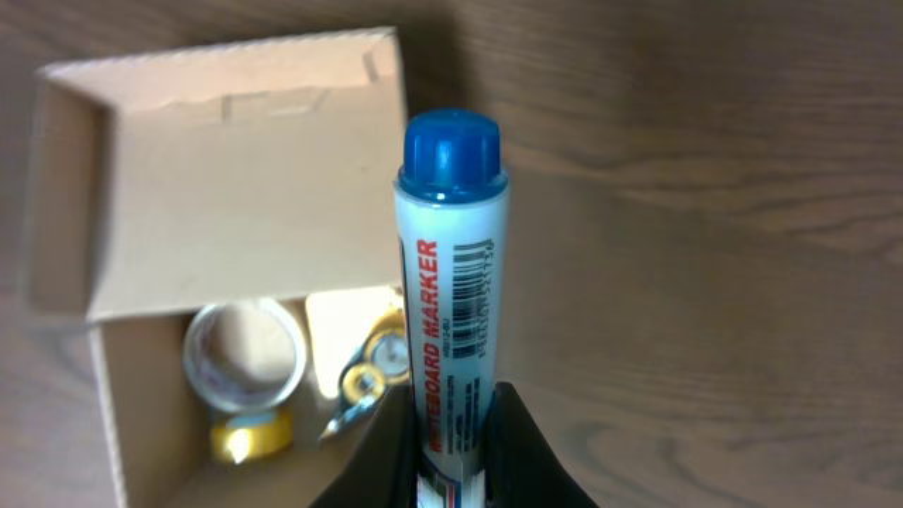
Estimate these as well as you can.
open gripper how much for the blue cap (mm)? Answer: 12 mm
